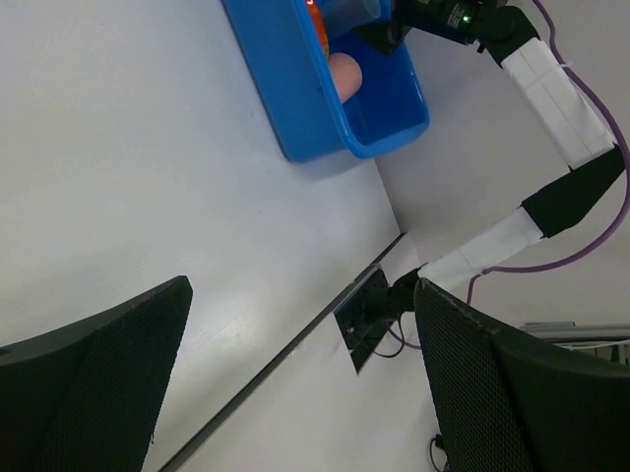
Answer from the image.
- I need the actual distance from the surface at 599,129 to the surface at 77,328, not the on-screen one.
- approx. 0.575 m
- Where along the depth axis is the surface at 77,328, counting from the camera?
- approx. 0.092 m
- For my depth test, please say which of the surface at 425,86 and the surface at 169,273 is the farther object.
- the surface at 425,86
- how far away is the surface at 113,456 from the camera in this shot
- approx. 0.093 m
